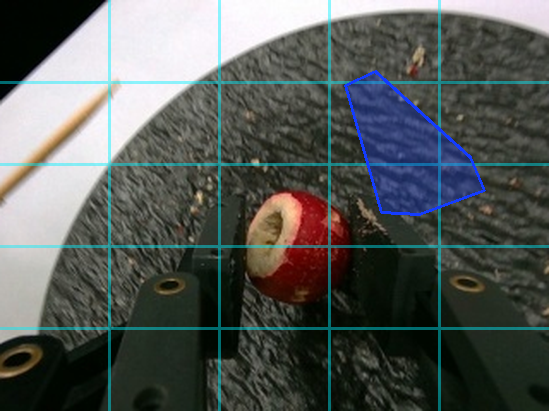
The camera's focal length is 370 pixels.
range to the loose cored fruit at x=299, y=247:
89 millimeters
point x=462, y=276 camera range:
69 millimeters
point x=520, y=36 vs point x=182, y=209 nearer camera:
Point x=520, y=36
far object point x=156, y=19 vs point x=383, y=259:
Point x=156, y=19
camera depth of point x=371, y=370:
101 millimeters
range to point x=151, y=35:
327 millimeters
